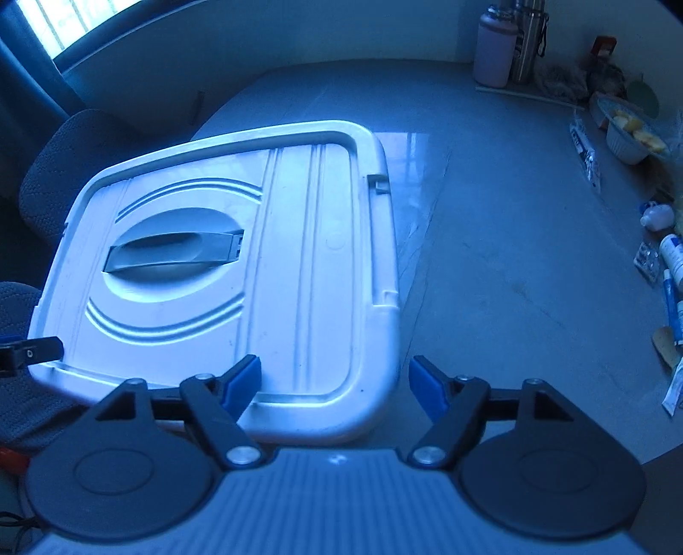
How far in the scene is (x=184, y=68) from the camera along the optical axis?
0.61m

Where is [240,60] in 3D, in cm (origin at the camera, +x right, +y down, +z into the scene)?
(-24.8, -55.6, 61.0)

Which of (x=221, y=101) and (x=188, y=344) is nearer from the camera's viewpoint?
(x=188, y=344)

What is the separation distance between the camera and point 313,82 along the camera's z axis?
1.925ft

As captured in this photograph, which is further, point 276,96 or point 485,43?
point 276,96

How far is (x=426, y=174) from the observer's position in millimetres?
428

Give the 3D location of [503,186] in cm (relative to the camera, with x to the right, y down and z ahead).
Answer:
(23.9, -14.6, 40.5)

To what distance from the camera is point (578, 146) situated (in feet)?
1.37

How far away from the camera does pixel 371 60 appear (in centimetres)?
61.0

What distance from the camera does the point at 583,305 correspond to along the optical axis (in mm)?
315

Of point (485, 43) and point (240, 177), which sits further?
point (485, 43)

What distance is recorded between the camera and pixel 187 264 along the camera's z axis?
7.96 inches

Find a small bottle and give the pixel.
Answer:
[670,255]

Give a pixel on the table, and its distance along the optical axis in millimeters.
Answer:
(512, 238), 367 millimeters

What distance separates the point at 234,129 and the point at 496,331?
1.874ft

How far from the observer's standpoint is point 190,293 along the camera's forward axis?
19.4 centimetres

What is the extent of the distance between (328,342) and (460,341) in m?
0.21

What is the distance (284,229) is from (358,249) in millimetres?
52

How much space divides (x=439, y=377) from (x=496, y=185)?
1.324 feet
